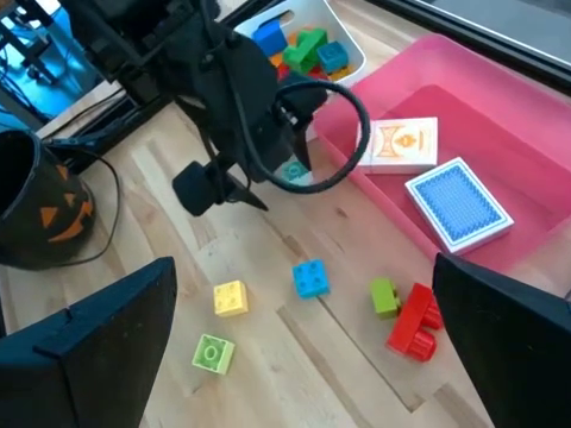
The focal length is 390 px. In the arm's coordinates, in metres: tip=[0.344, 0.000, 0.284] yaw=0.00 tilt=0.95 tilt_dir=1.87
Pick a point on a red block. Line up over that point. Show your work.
Red block: at (411, 340)
Going straight down, the gripper lands at: (414, 388)
Error right in the image ≈ 0.005 m
Error up in the image ≈ 0.035 m
Image right, in the arm's axes = (cos(yaw), sin(yaw)) = (cos(0.00), sin(0.00)) = (1.000, 0.000)
Image up, in the arm's axes = (-sin(yaw), cos(yaw)) = (0.000, 1.000)
Move = error right * image right + error up * image up = 0.005 * (1.000, 0.000) + 0.035 * (0.000, 1.000) = (0.005, 0.035) m
New position = tip + move = (0.344, 0.000) + (0.005, 0.035) = (0.349, 0.035) m
Distance to move = sqrt(0.005^2 + 0.035^2) = 0.035 m
Lined up before moving (within 0.02 m)? 0.035 >= 0.02, so no
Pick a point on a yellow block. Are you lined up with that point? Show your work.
Yellow block: at (230, 295)
Going straight down, the gripper lands at: (414, 388)
Error right in the image ≈ -0.177 m
Error up in the image ≈ 0.097 m
Image right, in the arm's axes = (cos(yaw), sin(yaw)) = (cos(0.00), sin(0.00)) = (1.000, 0.000)
Image up, in the arm's axes = (-sin(yaw), cos(yaw)) = (0.000, 1.000)
Move = error right * image right + error up * image up = -0.177 * (1.000, 0.000) + 0.097 * (0.000, 1.000) = (-0.177, 0.097) m
New position = tip + move = (0.344, 0.000) + (-0.177, 0.097) = (0.167, 0.097) m
Distance to move = sqrt((-0.177)^2 + 0.097^2) = 0.202 m
Lined up (within 0.02 m)? 0.202 >= 0.02, so no
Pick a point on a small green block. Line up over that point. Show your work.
Small green block: at (212, 358)
Going straight down, the gripper lands at: (414, 388)
Error right in the image ≈ -0.191 m
Error up in the image ≈ 0.032 m
Image right, in the arm's axes = (cos(yaw), sin(yaw)) = (cos(0.00), sin(0.00)) = (1.000, 0.000)
Image up, in the arm's axes = (-sin(yaw), cos(yaw)) = (0.000, 1.000)
Move = error right * image right + error up * image up = -0.191 * (1.000, 0.000) + 0.032 * (0.000, 1.000) = (-0.191, 0.032) m
New position = tip + move = (0.344, 0.000) + (-0.191, 0.032) = (0.153, 0.032) m
Distance to move = sqrt((-0.191)^2 + 0.032^2) = 0.194 m
Lined up before moving (within 0.02 m)? 0.194 >= 0.02, so no
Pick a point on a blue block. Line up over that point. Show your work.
Blue block: at (309, 277)
Going straight down, the gripper lands at: (414, 388)
Error right in the image ≈ -0.086 m
Error up in the image ≈ 0.107 m
Image right, in the arm's axes = (cos(yaw), sin(yaw)) = (cos(0.00), sin(0.00)) = (1.000, 0.000)
Image up, in the arm's axes = (-sin(yaw), cos(yaw)) = (0.000, 1.000)
Move = error right * image right + error up * image up = -0.086 * (1.000, 0.000) + 0.107 * (0.000, 1.000) = (-0.086, 0.107) m
New position = tip + move = (0.344, 0.000) + (-0.086, 0.107) = (0.258, 0.107) m
Distance to move = sqrt((-0.086)^2 + 0.107^2) = 0.137 m
Lined up before moving (within 0.02 m)? 0.137 >= 0.02, so no
